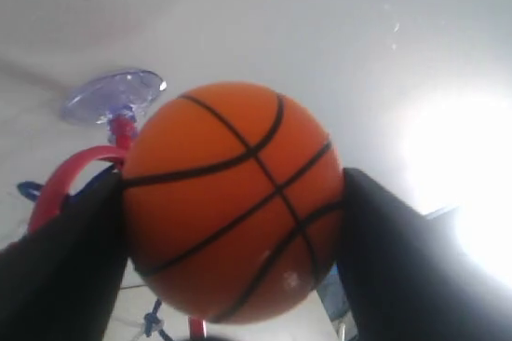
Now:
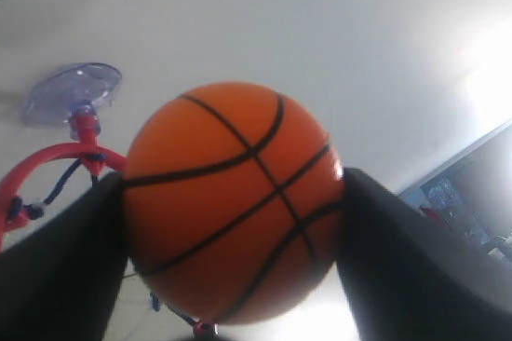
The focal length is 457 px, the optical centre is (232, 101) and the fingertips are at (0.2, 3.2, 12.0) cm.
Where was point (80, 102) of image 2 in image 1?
[123, 107]
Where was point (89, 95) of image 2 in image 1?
[133, 101]
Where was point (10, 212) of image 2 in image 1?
[61, 210]
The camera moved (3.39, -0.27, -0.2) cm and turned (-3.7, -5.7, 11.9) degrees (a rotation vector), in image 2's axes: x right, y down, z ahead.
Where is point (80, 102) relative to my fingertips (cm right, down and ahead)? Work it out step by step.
Same point in image 1: (123, 107)
Lens distortion: small
With the camera's turn undone = (123, 107) rotated by (3.7, 5.7, -11.9) degrees = (170, 95)
Disparity in x = 170 - 80 = 90 px
Pixels from centre = 170 - 232 = -62 px
Depth = (focal length * move right - pixels from centre * move ahead) / disparity = (457 * 3.39 - (-62) * (-0.2)) / 90 = (1549.23 - 12.4) / 90 = 1536.83 / 90 = 17.1 cm
Right of the camera = (x - centre x) * depth / focal length = (80 - 232) * 17.1 / 457 = -5.7 cm
Down from the camera = (y - centre y) * depth / focal length = (102 - 101) * 17.1 / 457 = 0.0 cm
From the fingertips = (right, down, depth) - fingertips = (-5.7, 0.0, 17.1) - (0.2, 3.2, 12.0) = (-5.9, -3.2, 5.1) cm
Would the fingertips close on that exact spot? no
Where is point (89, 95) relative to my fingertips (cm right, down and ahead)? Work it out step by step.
Same point in image 1: (133, 101)
Lens distortion: small
With the camera's turn undone = (133, 101) rotated by (3.7, 5.7, -11.9) degrees = (178, 87)
Disparity in x = 178 - 89 = 89 px
Pixels from centre = 178 - 232 = -54 px
Depth = (focal length * move right - pixels from centre * move ahead) / disparity = (457 * 3.39 - (-54) * (-0.2)) / 89 = (1549.23 - 10.8) / 89 = 1538.43 / 89 = 17.3 cm
Right of the camera = (x - centre x) * depth / focal length = (89 - 232) * 17.3 / 457 = -5.4 cm
Down from the camera = (y - centre y) * depth / focal length = (95 - 101) * 17.3 / 457 = -0.2 cm
From the fingertips = (right, down, depth) - fingertips = (-5.4, -0.2, 17.3) - (0.2, 3.2, 12.0) = (-5.6, -3.4, 5.3) cm
Would the fingertips close on that exact spot? no
